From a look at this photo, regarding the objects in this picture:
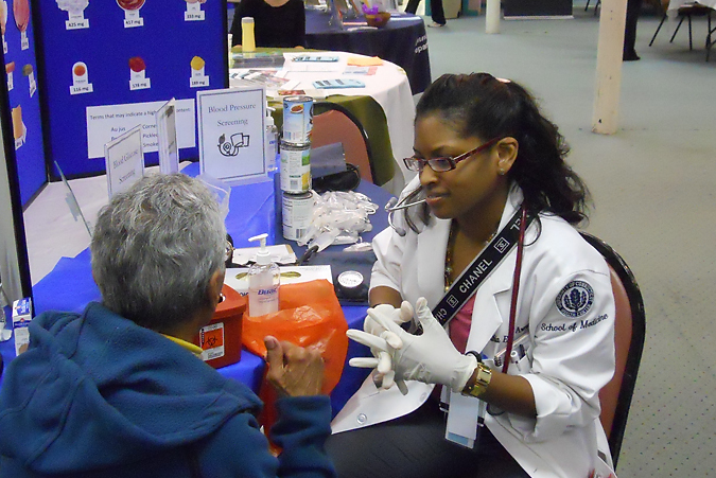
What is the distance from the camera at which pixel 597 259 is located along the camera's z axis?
140 cm

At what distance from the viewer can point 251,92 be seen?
2.24m

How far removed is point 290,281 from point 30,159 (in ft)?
3.19

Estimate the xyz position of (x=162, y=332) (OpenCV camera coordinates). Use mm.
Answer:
(-255, 122, 968)

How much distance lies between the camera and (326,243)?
1.92m

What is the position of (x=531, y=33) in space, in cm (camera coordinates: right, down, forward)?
(258, -306, 1101)

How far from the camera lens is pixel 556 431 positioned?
136 centimetres

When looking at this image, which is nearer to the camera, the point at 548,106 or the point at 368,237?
the point at 368,237

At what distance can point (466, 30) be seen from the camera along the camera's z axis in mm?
11274

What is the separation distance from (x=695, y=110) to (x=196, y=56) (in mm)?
5301

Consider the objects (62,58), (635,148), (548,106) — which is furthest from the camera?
(548,106)

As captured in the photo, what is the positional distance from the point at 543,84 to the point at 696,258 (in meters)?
4.20

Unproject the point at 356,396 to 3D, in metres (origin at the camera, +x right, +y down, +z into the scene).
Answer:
(0.00, 0.34, 1.60)

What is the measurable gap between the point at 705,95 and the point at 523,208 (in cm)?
633

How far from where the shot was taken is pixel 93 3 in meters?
2.19

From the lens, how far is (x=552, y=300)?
53.4 inches

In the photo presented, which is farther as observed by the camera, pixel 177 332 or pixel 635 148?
pixel 635 148

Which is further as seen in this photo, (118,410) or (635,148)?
(635,148)

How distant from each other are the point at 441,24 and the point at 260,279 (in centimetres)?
1079

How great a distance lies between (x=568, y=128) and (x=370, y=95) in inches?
114

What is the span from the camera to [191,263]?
942mm

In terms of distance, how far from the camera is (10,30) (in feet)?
6.17

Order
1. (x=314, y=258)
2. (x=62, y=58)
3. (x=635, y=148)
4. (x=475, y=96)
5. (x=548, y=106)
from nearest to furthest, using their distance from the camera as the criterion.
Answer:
(x=475, y=96), (x=314, y=258), (x=62, y=58), (x=635, y=148), (x=548, y=106)
